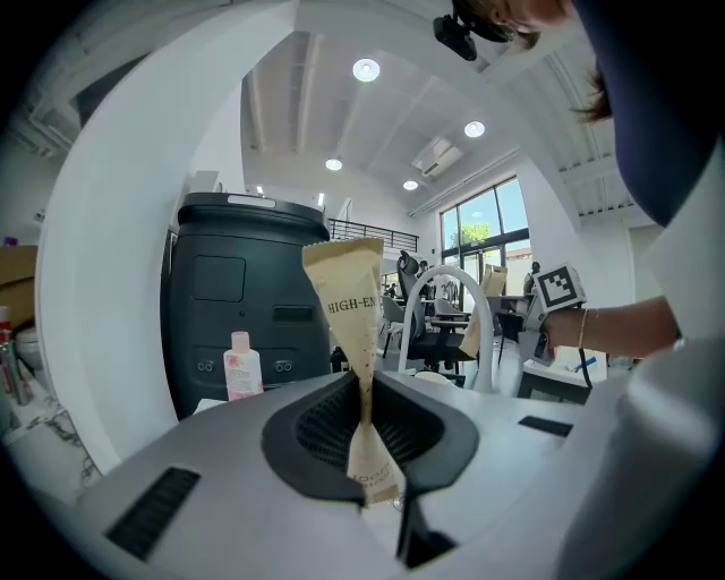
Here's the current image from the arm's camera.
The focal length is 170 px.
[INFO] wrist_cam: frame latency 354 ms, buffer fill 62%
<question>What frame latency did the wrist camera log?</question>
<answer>The log shows a frame latency of 354 ms.</answer>
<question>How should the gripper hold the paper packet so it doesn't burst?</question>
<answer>Gently, with a light squeeze</answer>
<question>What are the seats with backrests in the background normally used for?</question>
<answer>Sitting on</answer>
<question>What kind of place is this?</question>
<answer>A bright, high-ceilinged indoor workspace</answer>
<question>Work out which of the beige packet @ (346,297) and the spot at pixel (398,198) is closer to the camera.</question>
<answer>The beige packet @ (346,297)</answer>
